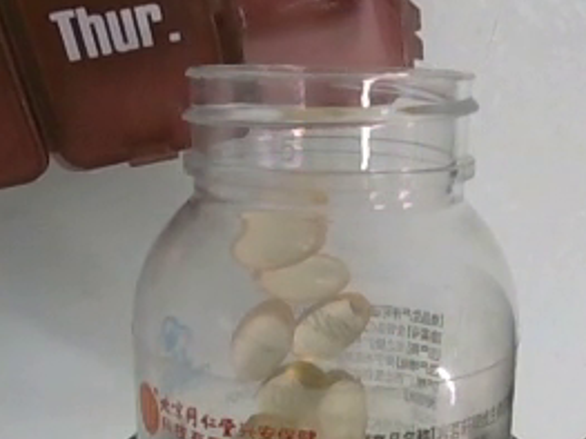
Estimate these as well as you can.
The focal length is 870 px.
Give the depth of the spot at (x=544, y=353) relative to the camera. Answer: 201 mm
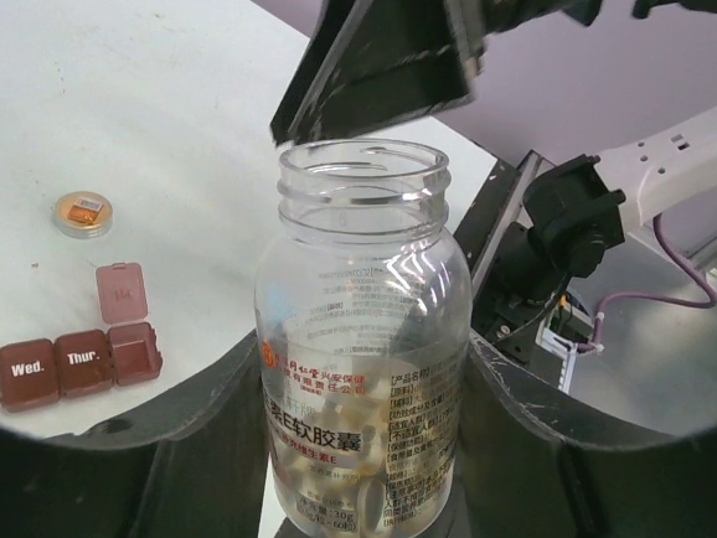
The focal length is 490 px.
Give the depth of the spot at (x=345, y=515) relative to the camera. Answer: 108 mm
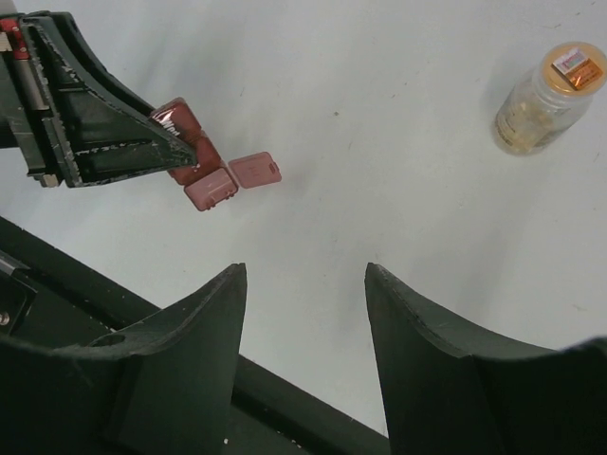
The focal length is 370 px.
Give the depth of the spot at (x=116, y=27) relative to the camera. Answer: 439 mm
